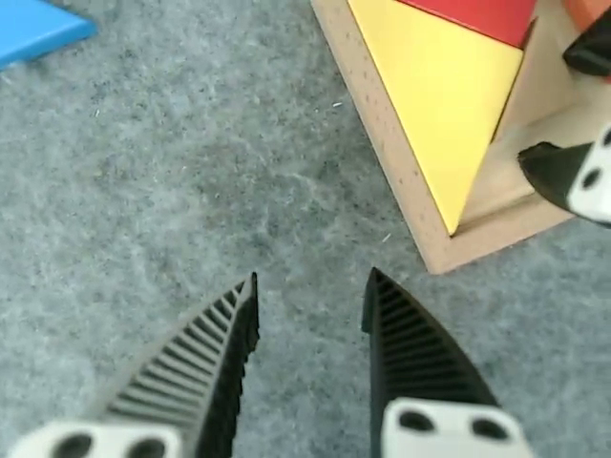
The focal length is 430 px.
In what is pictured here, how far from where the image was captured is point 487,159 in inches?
5.71

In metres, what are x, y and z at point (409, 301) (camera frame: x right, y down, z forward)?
(0.030, 0.020, 0.113)

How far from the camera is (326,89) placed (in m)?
0.151

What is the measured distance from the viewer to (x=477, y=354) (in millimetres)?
147

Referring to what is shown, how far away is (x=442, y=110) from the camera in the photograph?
0.459 feet

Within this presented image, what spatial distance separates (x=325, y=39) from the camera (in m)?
0.150

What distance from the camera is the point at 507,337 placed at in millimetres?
146

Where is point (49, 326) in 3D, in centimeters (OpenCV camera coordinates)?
(-8.8, 3.6, 15.5)

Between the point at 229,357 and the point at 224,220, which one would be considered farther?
the point at 224,220

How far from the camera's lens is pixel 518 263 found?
144 mm

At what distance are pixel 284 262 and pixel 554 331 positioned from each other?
0.092m

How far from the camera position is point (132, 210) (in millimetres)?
153

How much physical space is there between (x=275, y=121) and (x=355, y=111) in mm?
28

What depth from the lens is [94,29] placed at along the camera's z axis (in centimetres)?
15.1

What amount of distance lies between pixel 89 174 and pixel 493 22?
0.144m

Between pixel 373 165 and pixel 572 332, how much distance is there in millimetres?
86

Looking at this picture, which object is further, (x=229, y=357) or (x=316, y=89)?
(x=316, y=89)

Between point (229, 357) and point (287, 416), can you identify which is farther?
point (287, 416)

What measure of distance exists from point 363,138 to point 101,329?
11.4 centimetres

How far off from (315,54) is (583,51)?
0.274 feet

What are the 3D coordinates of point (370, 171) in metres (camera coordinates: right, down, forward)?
(0.026, -0.018, 0.150)
